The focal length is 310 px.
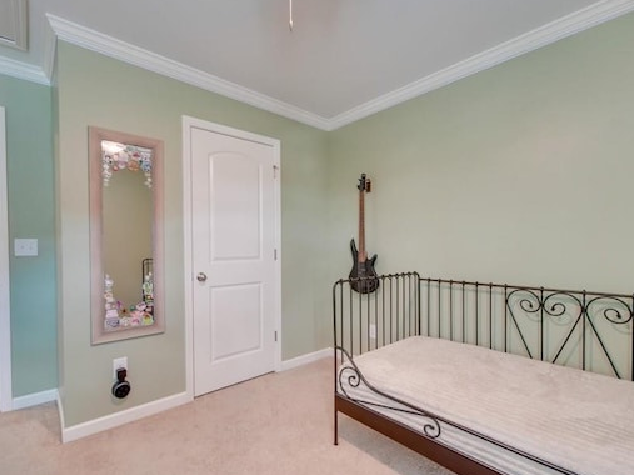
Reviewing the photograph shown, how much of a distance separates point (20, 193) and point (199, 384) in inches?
75.5

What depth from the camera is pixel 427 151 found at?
2.56 m

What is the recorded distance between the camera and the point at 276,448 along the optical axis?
171 centimetres

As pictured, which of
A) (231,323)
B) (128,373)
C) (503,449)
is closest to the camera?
(503,449)

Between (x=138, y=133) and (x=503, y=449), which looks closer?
(x=503, y=449)

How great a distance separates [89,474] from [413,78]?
3.25m

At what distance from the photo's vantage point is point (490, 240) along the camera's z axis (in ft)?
7.26

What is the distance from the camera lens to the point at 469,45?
7.05ft

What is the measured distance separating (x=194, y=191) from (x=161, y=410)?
158 centimetres

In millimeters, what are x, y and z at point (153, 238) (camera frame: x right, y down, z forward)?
(-1140, 10, 2087)

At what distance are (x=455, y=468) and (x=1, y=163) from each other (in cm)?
324

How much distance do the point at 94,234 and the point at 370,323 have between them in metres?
2.31

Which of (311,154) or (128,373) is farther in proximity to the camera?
(311,154)

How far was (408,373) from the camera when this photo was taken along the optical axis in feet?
5.40

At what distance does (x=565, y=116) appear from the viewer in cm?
195

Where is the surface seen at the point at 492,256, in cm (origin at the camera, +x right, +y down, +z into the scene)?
(118, 14, 221)

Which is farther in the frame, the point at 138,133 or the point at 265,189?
the point at 265,189

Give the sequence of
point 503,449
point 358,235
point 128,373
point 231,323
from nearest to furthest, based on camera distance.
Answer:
point 503,449 < point 128,373 < point 231,323 < point 358,235

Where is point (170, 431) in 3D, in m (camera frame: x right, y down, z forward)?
(-0.92, 1.22, 1.84)

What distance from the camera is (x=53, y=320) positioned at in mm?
2222

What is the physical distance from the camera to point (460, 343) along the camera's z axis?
221 centimetres

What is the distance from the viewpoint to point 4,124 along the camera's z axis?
2.08 metres

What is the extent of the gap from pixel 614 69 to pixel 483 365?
1749mm
